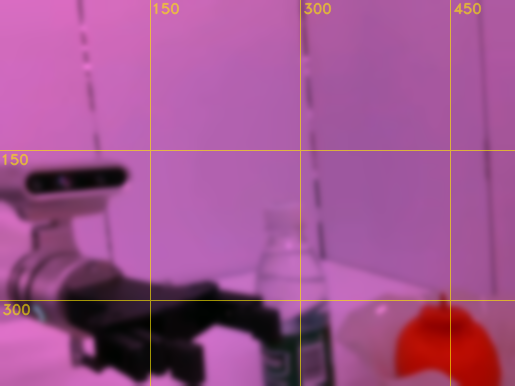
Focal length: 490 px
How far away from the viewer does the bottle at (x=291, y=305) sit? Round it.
Approximately 15 in.
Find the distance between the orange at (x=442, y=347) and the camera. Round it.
Approximately 16 in.
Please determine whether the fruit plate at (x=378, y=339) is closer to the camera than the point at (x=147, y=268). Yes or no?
Yes.
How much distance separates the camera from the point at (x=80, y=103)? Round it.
Approximately 31 in.
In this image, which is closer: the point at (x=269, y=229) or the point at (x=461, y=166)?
The point at (x=269, y=229).
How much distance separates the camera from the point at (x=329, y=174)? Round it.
Approximately 36 in.
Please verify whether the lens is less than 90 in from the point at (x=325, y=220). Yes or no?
Yes.
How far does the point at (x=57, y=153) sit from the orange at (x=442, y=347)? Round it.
Approximately 25 in.
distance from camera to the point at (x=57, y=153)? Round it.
Approximately 31 in.
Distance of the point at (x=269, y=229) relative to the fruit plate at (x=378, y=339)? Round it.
Approximately 7 in.
